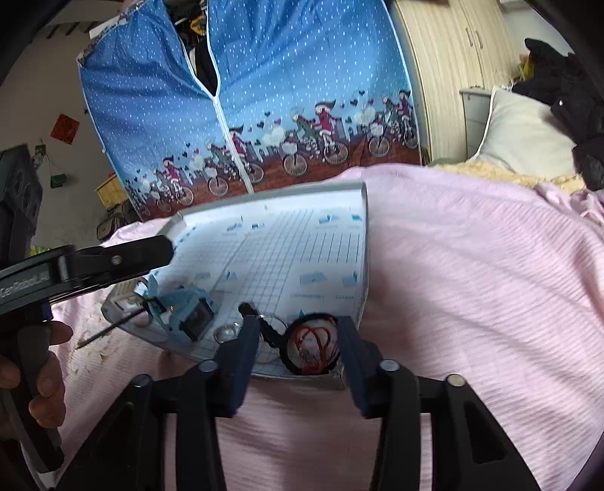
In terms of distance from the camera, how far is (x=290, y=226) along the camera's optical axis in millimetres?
306

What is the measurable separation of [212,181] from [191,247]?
0.741 m

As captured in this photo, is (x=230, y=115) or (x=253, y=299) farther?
(x=230, y=115)

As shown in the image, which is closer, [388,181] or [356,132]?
[388,181]

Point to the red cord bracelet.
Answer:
(315, 345)

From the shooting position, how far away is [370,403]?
63mm

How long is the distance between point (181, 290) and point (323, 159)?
82.1 cm

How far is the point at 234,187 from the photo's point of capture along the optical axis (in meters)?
0.982

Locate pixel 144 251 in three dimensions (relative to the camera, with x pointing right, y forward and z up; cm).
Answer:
(-8.7, 11.1, 0.6)

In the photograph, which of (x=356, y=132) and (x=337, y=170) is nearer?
(x=356, y=132)

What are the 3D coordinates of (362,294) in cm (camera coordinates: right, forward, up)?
(4.5, 15.7, -2.2)

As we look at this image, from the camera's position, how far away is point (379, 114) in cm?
73.4

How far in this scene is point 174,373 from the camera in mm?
179

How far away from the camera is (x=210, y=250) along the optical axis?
318 mm

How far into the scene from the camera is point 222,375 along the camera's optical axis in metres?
0.072

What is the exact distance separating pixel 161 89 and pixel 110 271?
1093mm

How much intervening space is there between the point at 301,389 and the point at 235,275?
0.157 m

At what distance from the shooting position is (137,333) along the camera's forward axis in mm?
212

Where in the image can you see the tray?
(360, 241)
